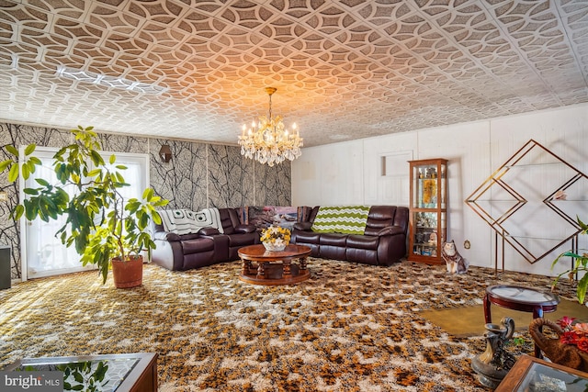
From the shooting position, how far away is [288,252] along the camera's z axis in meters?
4.37

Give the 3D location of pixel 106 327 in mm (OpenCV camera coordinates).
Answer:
(-1752, 1225, 2844)

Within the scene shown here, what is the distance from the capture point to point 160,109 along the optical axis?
4.03m

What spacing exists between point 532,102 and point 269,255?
157 inches

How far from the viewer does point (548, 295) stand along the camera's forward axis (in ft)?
7.45

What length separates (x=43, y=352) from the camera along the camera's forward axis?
2395 millimetres

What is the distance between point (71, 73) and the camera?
281 cm

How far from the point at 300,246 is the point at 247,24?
342 cm

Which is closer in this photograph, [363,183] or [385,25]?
[385,25]

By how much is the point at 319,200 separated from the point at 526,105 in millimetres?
4387

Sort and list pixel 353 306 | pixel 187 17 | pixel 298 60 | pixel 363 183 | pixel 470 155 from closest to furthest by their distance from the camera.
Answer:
pixel 187 17 → pixel 298 60 → pixel 353 306 → pixel 470 155 → pixel 363 183

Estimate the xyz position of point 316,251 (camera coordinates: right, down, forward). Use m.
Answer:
(0.43, 1.05, 5.81)

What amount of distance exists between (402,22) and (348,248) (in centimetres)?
395

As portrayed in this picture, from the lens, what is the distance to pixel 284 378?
1.99 m

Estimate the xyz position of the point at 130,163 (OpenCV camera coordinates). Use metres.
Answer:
(-2.99, -0.59, 5.60)

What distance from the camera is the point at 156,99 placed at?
142 inches

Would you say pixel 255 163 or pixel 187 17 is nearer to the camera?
pixel 187 17

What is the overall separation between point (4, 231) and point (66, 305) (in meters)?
2.02

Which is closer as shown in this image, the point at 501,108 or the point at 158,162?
the point at 501,108

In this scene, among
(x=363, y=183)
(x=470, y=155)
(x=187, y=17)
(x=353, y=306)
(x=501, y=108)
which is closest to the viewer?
(x=187, y=17)

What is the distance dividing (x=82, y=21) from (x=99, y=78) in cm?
111

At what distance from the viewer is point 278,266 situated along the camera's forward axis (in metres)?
4.81

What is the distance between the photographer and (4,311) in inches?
130
